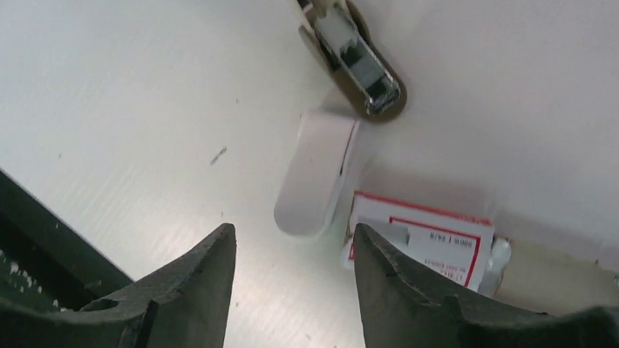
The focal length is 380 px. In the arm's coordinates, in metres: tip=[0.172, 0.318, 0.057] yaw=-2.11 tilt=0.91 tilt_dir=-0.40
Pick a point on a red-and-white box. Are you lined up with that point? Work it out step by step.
Red-and-white box: at (445, 239)
Spot straight below the gripper: (305, 223)
Error right in the image ≈ 0.065 m
Error up in the image ≈ -0.007 m
Image right, in the arm's axes = (cos(yaw), sin(yaw)) = (cos(-2.11), sin(-2.11)) = (-0.513, -0.858)
Image up, in the arm's axes = (-sin(yaw), cos(yaw)) = (0.858, -0.513)
Move = error right · image right + error up · image up = 0.065 · (-0.513, -0.858) + (-0.007) · (0.858, -0.513) = (-0.039, -0.052) m
Goal = tip + move = (0.172, 0.318) + (-0.039, -0.052) = (0.133, 0.266) m
Distance to move = √((-0.039)² + (-0.052)²) = 0.065 m
Lined up (within 0.02 m)? 0.065 ≥ 0.02, so no
